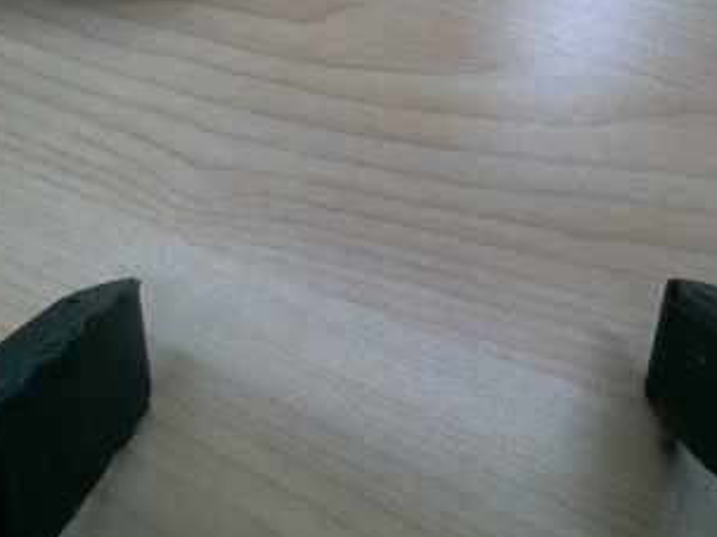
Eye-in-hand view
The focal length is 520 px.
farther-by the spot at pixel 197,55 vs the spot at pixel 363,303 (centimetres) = 3
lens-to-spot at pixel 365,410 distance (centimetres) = 9
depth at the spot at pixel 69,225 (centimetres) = 11
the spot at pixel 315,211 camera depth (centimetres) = 11
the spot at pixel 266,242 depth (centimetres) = 11
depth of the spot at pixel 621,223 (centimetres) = 11
